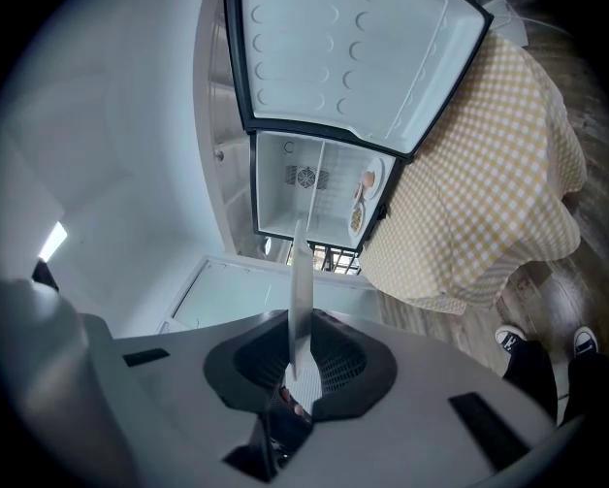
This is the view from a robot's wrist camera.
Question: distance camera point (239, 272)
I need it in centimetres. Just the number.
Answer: 183.2

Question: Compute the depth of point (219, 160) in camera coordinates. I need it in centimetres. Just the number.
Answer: 240.3

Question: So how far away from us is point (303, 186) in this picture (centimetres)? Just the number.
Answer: 66.4

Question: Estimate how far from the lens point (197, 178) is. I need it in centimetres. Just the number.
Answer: 128.3

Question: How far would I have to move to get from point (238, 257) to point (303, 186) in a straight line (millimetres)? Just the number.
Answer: 1653

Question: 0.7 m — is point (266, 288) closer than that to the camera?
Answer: No.

